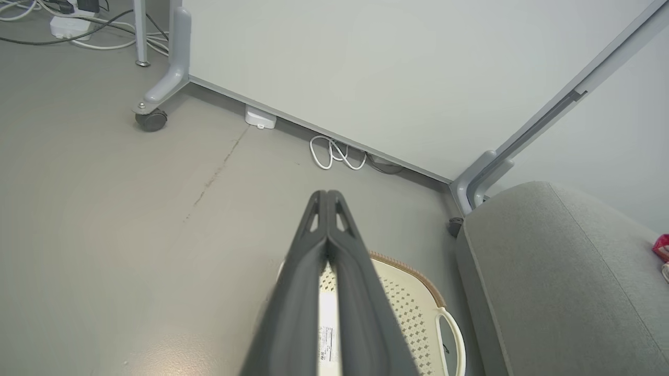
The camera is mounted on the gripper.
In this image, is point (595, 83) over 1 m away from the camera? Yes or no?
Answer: No
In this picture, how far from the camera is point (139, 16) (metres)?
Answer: Roughly 0.681 m
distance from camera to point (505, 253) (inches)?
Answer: Roughly 20.8 in
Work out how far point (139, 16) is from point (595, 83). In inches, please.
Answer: Roughly 48.7 in
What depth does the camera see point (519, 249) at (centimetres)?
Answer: Roughly 50.3 cm
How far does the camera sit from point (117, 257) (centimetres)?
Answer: Roughly 41.9 cm
